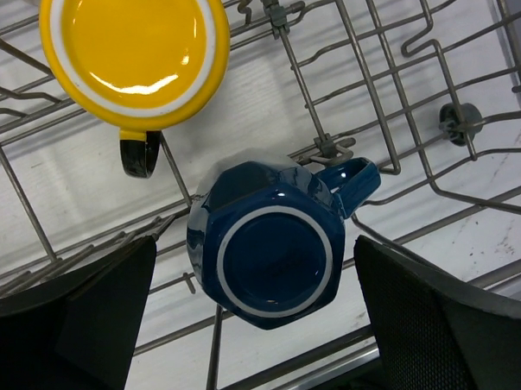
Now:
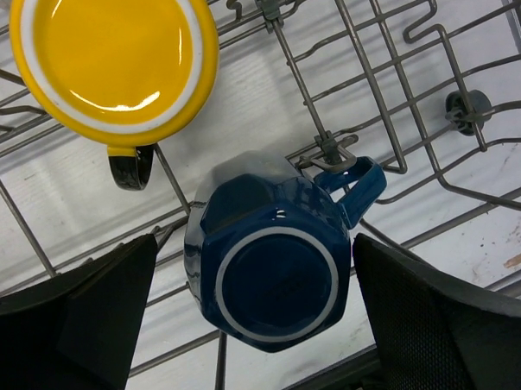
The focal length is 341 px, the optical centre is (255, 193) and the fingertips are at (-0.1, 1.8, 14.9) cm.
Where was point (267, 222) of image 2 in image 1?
[267, 201]
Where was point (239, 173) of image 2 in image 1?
[242, 161]
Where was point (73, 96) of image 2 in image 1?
[93, 78]
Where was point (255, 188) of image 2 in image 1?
[256, 173]
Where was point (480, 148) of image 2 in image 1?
[471, 158]
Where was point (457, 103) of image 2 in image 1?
[450, 114]
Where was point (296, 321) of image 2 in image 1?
[291, 297]
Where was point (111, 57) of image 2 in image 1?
[131, 44]
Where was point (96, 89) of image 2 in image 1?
[114, 72]
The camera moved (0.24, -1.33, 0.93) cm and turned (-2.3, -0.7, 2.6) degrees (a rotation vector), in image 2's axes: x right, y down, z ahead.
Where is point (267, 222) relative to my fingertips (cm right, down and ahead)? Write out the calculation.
Same point in image 1: (267, 201)
Lens distortion: small
With the camera's turn undone = (267, 201) rotated by (2.3, 0.7, -2.6) degrees = (271, 187)
Disparity in y = 187 - 222 = -35 px
Pixels from centre = 187 - 193 = -6 px
Depth = (focal length × move down - pixels from centre × move ahead) / disparity = (341 × (-1.33) - (-6) × 0.93) / (-35) = (-453.53 - (-5.58)) / (-35) = -447.95 / (-35) = 12.8 cm
Right of the camera = (x - centre x) × depth / focal length = (267 - 255) × 12.8 / 341 = 0.5 cm
Down from the camera = (y - centre y) × depth / focal length = (222 - 193) × 12.8 / 341 = 1.1 cm
From the fingertips = (right, down, depth) - fingertips = (0.5, 1.1, 12.8) - (-0.1, 1.8, 14.9) = (0.6, -0.7, -2.1) cm
Would the fingertips close on that exact spot? no
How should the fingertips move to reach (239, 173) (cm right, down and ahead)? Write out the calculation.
Same point in image 1: (242, 161)
Lens distortion: small
With the camera's turn undone = (242, 161) rotated by (2.3, 0.7, -2.6) degrees = (244, 148)
Disparity in y = 148 - 173 = -25 px
Pixels from centre = 148 - 193 = -45 px
Depth = (focal length × move down - pixels from centre × move ahead) / disparity = (341 × (-1.33) - (-45) × 0.93) / (-25) = (-453.53 - (-41.85)) / (-25) = -411.68 / (-25) = 16.5 cm
Right of the camera = (x - centre x) × depth / focal length = (239 - 255) × 16.5 / 341 = -0.8 cm
Down from the camera = (y - centre y) × depth / focal length = (173 - 193) × 16.5 / 341 = -1.0 cm
From the fingertips = (right, down, depth) - fingertips = (-0.8, -1.0, 16.5) - (-0.1, 1.8, 14.9) = (-0.7, -2.8, 1.6) cm
Would the fingertips close on that exact spot? no
